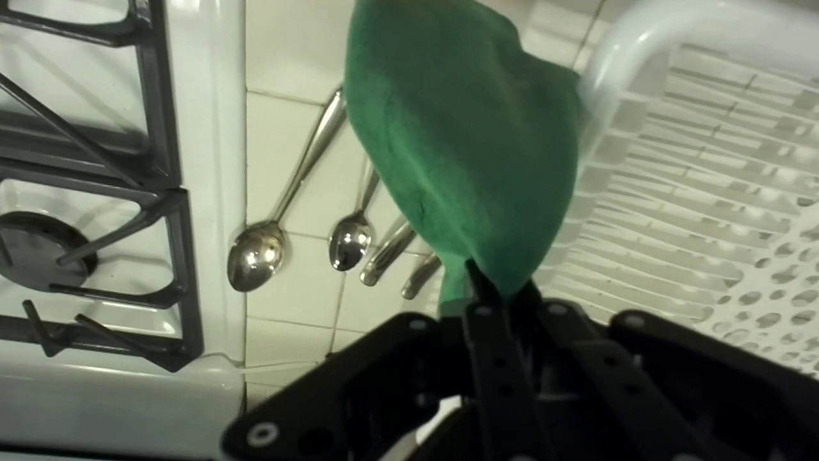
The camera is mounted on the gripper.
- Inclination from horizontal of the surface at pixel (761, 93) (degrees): 2
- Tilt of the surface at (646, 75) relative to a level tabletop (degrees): 26
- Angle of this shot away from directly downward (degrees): 40
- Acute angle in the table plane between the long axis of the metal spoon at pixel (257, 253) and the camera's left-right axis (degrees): 53
